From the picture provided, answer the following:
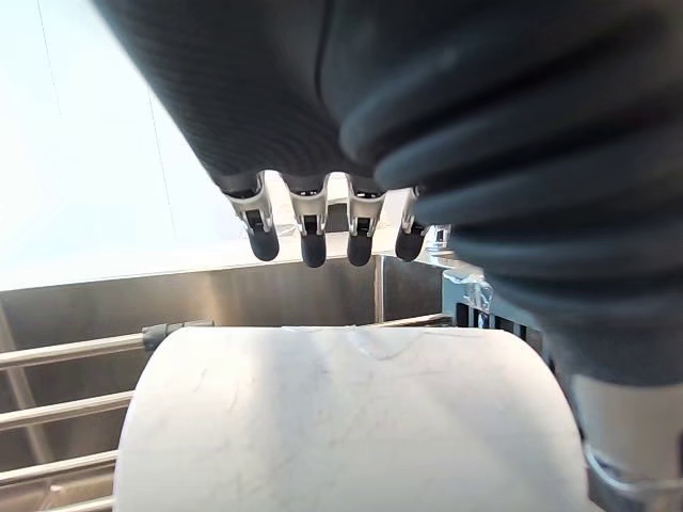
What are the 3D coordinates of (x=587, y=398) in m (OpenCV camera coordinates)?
(0.049, 0.027, 0.066)

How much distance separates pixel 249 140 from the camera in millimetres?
74

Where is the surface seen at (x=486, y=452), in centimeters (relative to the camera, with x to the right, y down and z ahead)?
(3.3, 4.6, 7.9)

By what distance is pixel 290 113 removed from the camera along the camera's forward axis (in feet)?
0.223

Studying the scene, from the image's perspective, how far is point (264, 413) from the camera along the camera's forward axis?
6.8 centimetres

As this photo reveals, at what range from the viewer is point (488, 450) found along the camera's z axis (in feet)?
0.261

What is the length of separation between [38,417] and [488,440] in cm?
28.0

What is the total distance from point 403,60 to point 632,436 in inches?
3.29

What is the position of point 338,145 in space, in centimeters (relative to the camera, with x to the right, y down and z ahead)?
(-0.3, -2.9, 7.8)

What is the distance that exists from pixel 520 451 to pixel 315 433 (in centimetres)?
5.3

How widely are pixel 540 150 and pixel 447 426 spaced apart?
6.5cm

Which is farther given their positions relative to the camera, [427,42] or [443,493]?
[443,493]

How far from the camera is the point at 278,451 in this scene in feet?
0.218

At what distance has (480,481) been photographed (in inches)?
3.02

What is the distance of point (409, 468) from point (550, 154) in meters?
0.071

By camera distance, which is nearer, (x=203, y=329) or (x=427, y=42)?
(x=427, y=42)

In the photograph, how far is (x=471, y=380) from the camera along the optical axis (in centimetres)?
9.0

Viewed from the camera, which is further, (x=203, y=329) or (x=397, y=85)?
(x=203, y=329)

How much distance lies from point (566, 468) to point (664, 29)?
0.303ft

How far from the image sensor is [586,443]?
8.2 centimetres

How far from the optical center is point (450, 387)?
8.7cm
